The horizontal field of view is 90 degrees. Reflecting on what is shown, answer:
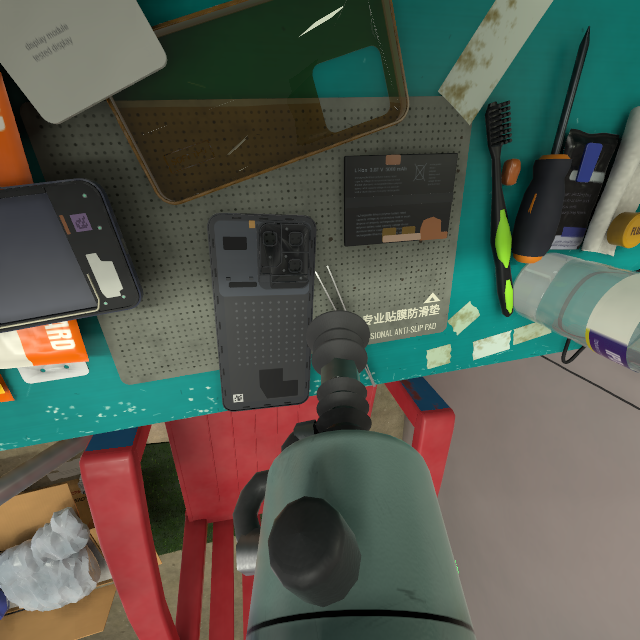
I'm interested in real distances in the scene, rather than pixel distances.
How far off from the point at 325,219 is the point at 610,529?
78.4 cm

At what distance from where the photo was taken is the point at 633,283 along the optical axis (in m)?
0.216

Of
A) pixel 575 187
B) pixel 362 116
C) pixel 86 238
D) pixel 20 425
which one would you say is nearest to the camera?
pixel 86 238

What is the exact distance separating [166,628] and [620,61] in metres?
0.900

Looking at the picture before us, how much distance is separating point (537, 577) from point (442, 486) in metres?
0.397

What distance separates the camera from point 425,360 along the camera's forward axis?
310 mm

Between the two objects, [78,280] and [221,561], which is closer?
[78,280]

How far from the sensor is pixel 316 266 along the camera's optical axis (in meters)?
0.245

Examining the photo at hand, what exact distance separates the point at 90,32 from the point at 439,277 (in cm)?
26.2

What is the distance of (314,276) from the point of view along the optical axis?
0.802ft

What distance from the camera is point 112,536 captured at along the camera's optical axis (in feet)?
1.476

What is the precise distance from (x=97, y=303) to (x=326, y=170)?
6.65 inches

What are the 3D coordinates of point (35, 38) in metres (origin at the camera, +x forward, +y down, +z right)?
(0.145, -0.128, -0.129)

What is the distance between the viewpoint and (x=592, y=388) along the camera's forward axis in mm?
586

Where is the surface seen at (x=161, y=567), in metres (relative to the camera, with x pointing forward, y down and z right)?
(1.430, 1.107, -0.709)

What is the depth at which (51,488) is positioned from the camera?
36.40 inches

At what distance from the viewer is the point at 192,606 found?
2.117 feet

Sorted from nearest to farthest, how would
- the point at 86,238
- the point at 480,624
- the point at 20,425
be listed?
1. the point at 86,238
2. the point at 20,425
3. the point at 480,624

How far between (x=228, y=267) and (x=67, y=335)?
10.9cm

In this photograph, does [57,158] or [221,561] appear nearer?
[57,158]

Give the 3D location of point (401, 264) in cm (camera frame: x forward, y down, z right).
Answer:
(26.1, -4.5, 6.6)

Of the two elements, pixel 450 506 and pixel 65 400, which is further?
pixel 450 506

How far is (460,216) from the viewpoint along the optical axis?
0.258 metres
